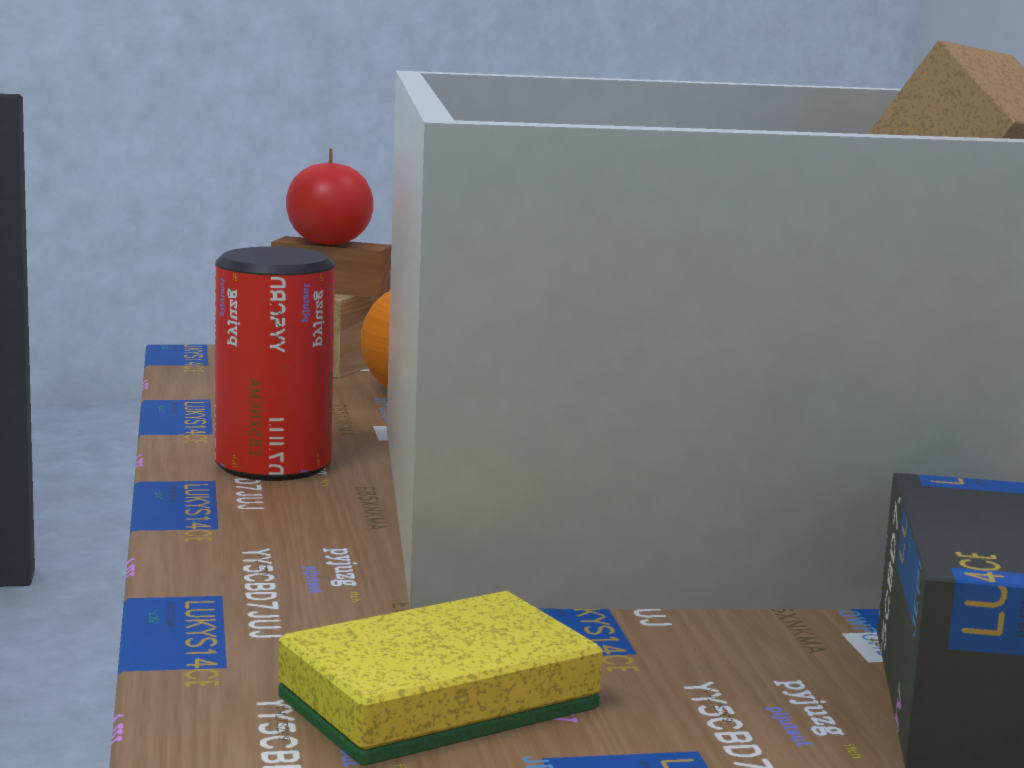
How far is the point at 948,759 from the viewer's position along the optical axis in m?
0.649

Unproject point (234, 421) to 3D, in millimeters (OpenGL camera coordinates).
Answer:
(-153, -21, -957)

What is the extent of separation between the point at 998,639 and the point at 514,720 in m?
0.184

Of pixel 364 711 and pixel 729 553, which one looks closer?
pixel 364 711

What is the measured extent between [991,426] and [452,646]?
11.13 inches

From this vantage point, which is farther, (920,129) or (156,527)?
(920,129)

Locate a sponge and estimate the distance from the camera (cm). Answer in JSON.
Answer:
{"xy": [437, 675], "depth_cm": 65.3}

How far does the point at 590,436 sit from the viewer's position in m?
0.777

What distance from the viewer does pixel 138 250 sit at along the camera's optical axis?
11.730ft

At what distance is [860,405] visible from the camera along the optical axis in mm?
787

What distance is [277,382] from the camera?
0.947 m

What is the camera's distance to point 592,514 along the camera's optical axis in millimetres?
787

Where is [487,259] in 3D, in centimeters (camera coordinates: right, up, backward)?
(-1.1, 5.4, -75.3)

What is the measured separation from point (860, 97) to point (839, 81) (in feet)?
11.800

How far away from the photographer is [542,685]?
26.52 inches

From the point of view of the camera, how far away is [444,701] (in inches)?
25.54

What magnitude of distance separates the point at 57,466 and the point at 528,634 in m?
2.601

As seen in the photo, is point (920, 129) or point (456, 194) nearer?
point (456, 194)
